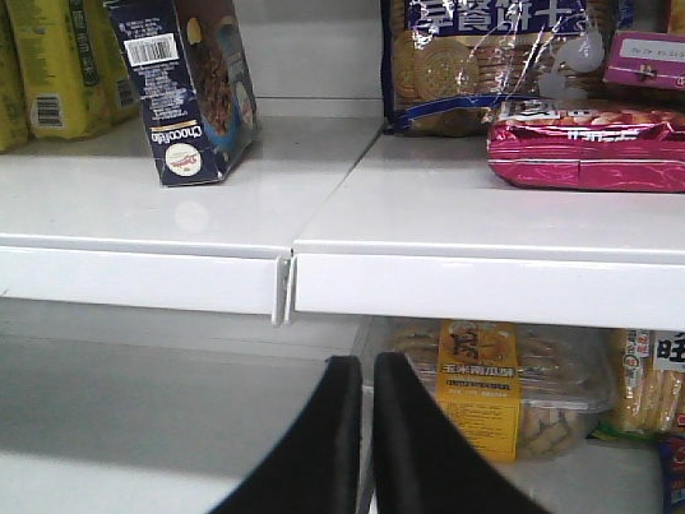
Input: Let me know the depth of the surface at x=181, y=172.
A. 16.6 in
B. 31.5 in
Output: A
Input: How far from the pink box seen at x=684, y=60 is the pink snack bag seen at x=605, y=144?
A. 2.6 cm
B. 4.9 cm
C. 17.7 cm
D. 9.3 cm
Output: D
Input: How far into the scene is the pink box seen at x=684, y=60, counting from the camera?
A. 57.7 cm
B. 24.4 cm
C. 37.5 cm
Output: C
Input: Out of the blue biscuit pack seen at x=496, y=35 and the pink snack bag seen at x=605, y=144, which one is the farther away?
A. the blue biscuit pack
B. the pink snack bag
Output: A
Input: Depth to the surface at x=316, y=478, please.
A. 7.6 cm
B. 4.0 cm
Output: A
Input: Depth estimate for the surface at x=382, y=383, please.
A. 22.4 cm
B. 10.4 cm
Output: B
